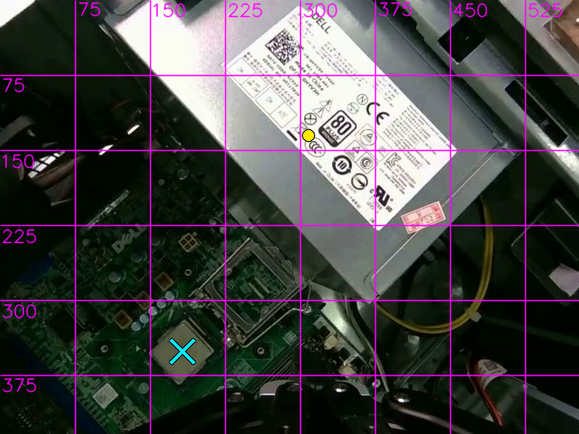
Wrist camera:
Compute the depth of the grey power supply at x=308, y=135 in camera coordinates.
12.3 centimetres
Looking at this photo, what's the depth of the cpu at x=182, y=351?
24.0 centimetres
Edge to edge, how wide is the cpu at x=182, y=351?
3.4 centimetres
